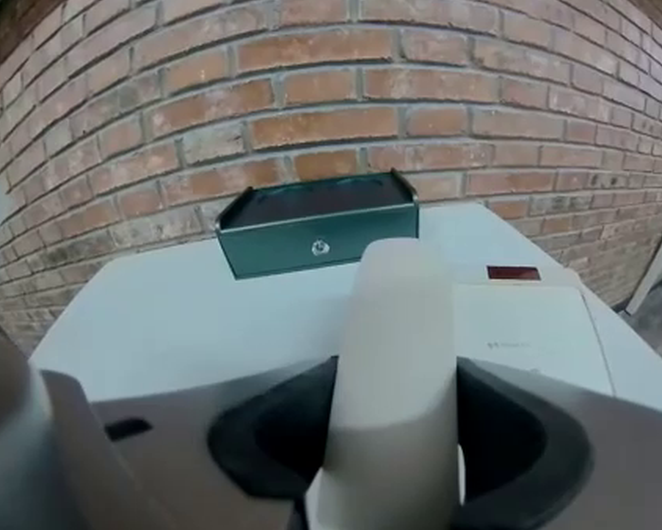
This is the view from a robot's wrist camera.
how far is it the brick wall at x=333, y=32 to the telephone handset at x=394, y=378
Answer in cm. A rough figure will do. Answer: Just about 41 cm.
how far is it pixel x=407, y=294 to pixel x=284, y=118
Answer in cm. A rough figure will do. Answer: Just about 35 cm.
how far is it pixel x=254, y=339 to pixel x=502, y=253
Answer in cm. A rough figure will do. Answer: Just about 32 cm.
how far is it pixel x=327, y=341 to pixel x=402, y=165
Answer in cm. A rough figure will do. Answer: Just about 31 cm.
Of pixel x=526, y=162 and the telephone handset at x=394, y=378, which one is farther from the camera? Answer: Pixel x=526, y=162, by depth.
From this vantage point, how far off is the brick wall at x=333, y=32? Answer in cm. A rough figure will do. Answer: It's 26 cm away.
